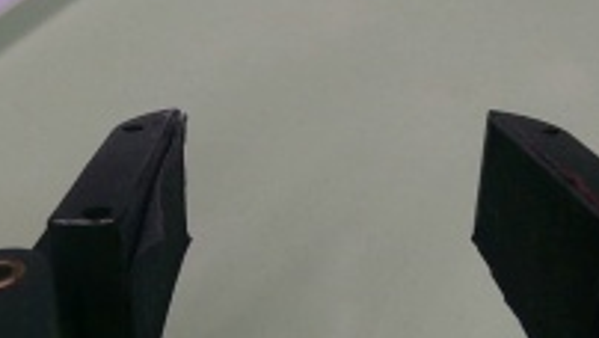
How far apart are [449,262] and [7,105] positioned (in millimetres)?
174

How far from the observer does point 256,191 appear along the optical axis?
0.792 ft

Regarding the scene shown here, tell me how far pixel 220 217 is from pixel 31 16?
111 mm

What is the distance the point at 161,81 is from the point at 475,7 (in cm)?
14.4

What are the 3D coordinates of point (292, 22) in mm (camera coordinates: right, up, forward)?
(-3, 63, 272)

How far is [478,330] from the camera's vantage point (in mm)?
234

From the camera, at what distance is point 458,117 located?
26.7 centimetres

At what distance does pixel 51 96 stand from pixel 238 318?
109 mm

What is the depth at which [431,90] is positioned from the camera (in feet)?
0.886

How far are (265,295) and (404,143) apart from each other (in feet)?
0.271

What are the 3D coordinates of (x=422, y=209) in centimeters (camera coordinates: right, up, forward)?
(4.7, -1.5, 24.9)

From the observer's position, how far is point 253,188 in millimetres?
241

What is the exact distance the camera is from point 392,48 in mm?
275

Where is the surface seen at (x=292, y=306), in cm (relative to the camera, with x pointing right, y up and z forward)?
(-0.3, -4.8, 22.7)

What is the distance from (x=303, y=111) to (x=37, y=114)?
4.02 inches

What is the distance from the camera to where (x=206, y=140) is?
0.804ft

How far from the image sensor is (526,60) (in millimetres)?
282

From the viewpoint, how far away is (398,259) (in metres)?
0.240
